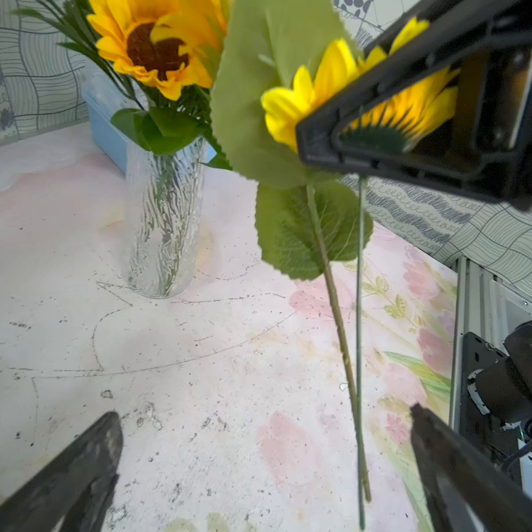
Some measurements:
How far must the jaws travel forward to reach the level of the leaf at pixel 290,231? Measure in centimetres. 7.1
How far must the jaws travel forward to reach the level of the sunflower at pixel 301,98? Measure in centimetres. 6.4
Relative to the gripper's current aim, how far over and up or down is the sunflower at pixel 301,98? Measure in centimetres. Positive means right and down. (+1.3, -8.8)
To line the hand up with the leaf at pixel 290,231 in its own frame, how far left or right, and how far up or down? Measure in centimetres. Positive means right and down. (+1.1, -3.5)
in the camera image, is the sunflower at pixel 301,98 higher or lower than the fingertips Higher
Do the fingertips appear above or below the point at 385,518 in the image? Above
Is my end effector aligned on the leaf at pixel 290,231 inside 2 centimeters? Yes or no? No
